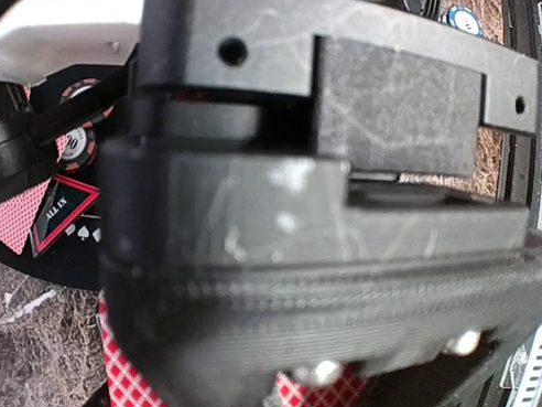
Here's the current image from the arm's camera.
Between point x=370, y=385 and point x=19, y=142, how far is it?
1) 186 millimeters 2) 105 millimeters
2

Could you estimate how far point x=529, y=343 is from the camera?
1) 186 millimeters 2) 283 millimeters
2

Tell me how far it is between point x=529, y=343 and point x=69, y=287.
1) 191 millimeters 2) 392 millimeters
2

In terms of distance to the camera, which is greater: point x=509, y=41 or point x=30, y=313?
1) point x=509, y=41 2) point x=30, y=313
1

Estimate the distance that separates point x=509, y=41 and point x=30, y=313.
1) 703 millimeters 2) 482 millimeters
2

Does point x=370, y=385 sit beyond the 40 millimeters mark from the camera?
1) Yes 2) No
1

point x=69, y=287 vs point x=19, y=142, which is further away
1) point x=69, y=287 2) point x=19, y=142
1

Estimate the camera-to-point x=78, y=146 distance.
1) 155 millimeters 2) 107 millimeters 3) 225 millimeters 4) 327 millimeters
3

